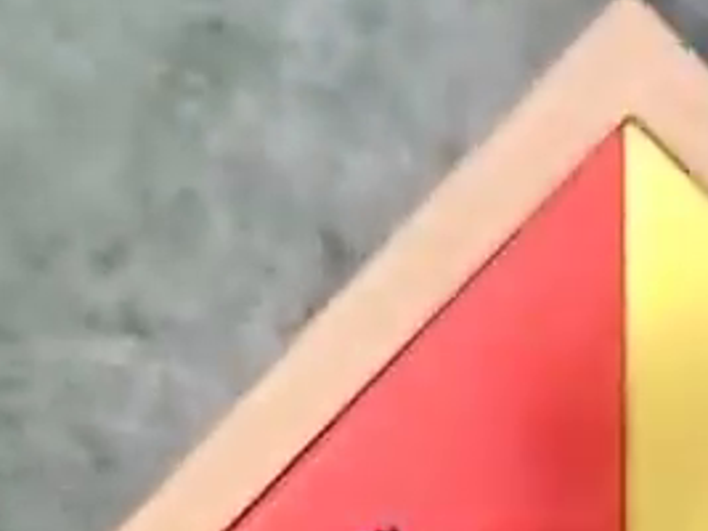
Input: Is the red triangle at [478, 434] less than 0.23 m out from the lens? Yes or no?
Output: yes
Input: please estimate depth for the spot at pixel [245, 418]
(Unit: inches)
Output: 5.9 in
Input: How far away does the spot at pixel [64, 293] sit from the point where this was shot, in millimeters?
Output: 157 mm
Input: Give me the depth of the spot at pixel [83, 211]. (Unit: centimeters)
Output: 15.6 cm
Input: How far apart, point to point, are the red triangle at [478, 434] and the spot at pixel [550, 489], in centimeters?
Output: 1.2 cm
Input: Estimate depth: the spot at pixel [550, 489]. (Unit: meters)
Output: 0.148 m
